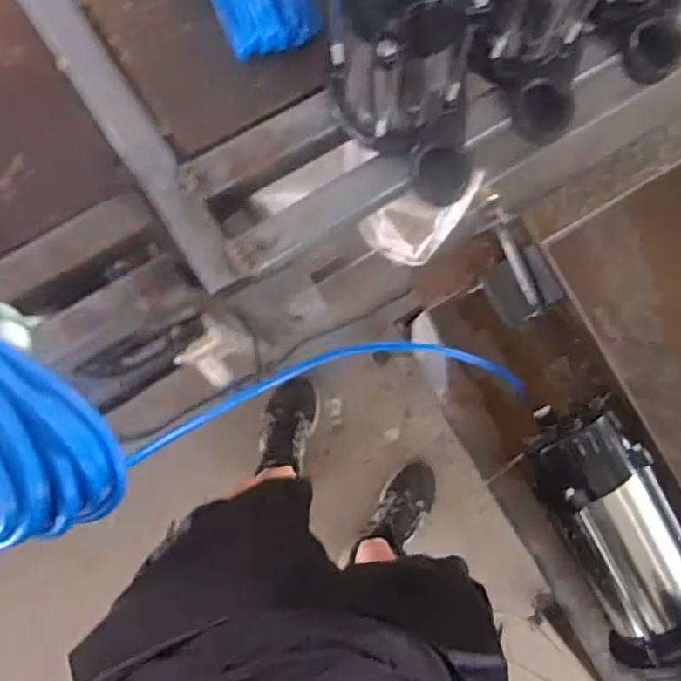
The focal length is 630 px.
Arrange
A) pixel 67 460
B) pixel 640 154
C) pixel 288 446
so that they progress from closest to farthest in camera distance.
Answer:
pixel 67 460 → pixel 640 154 → pixel 288 446

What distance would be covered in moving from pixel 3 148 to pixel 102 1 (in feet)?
0.51

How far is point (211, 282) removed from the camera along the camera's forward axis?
620mm

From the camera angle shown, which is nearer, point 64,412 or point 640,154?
point 64,412

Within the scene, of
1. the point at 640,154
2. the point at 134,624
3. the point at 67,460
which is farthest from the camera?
the point at 640,154

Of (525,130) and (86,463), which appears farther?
(525,130)

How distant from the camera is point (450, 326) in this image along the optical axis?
2.741ft

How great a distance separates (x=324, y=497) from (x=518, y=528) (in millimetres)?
820

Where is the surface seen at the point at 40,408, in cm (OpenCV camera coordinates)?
(-12.6, 3.1, 31.0)

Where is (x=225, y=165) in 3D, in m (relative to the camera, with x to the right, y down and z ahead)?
(-0.094, -0.154, 0.603)

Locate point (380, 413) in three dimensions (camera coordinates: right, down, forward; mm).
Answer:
(100, 163, 1383)

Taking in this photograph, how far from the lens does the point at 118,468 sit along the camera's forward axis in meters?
0.32

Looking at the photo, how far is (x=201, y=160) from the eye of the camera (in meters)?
0.60

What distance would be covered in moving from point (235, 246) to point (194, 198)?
55 mm

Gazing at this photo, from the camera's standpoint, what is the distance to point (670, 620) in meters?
0.50

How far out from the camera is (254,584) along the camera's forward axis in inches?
22.73

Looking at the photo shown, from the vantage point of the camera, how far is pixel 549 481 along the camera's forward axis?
524 mm

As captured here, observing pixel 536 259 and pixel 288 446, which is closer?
pixel 536 259

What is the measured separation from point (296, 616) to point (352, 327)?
922mm

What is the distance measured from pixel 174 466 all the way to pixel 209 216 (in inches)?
32.13

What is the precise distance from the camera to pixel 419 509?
1.32 metres

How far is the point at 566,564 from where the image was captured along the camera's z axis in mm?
581

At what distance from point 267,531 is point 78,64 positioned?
0.47m
